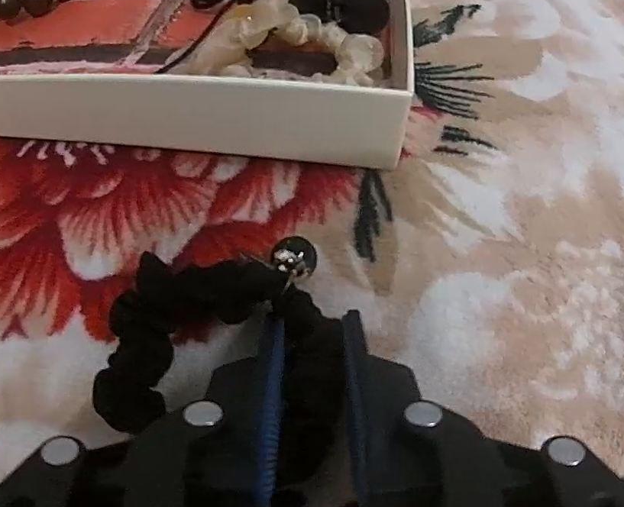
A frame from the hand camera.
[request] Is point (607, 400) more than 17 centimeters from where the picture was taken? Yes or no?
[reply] No
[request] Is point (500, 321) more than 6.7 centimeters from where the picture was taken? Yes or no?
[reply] Yes
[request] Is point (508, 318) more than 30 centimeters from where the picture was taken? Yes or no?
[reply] No
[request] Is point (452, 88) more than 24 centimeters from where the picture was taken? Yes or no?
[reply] No
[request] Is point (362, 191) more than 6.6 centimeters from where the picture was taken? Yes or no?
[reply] Yes
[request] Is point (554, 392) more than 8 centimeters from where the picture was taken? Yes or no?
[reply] Yes
